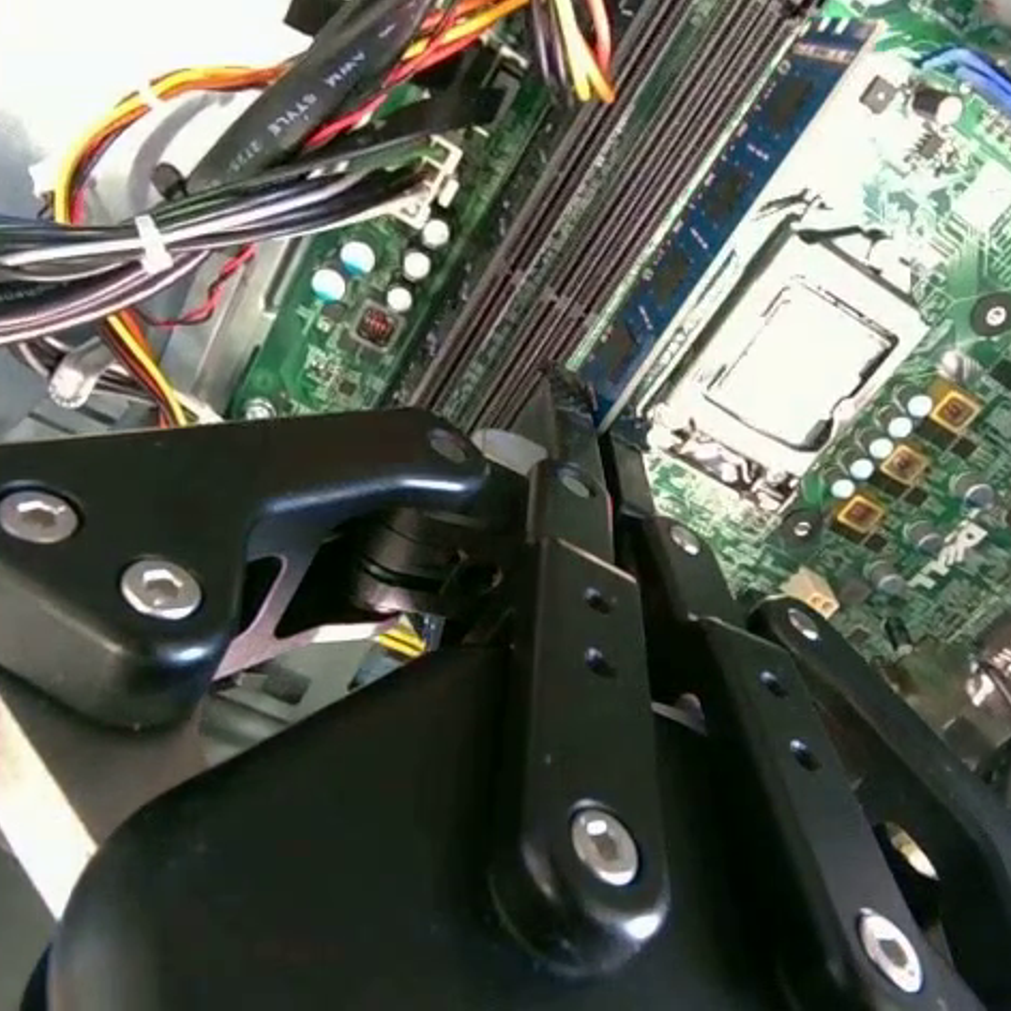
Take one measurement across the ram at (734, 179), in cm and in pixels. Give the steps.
Physical span ≈ 7.5 cm
Opposite edges: (593, 387), (835, 33)
Span in pixels = sqrt((835 - 593)^2 + (387 - 33)^2) = 429 px
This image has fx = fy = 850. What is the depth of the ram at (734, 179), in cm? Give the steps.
Distance from the camera = focal length * physical span / span in pixels = 850 * 7.5 / 429 = 14.9 cm
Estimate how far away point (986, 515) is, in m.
0.244
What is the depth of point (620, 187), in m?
0.190
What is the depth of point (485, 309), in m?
0.202
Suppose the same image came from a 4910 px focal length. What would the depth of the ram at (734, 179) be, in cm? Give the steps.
Distance from the camera = focal length * physical span / span in pixels = 4910 * 7.5 / 429 = 85.8 cm
